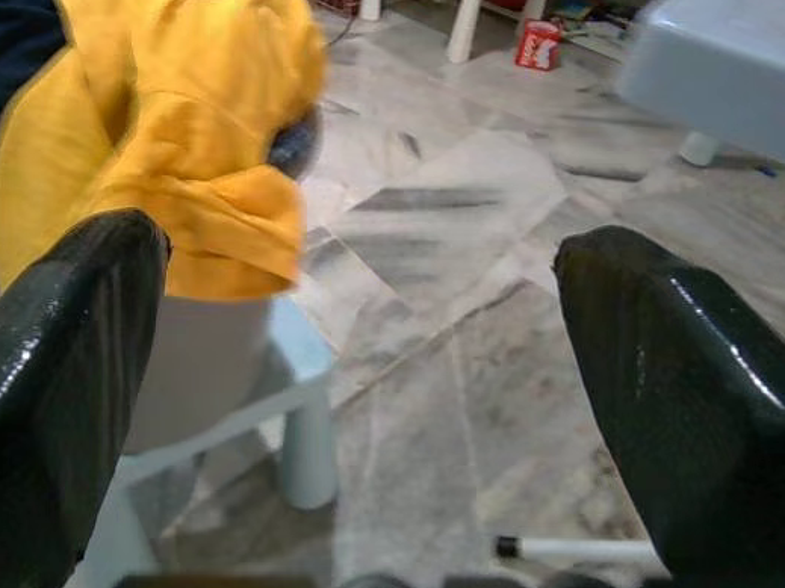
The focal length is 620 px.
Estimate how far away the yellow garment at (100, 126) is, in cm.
33.6
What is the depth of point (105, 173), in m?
0.304
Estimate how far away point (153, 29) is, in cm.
35.9
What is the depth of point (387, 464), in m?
0.925
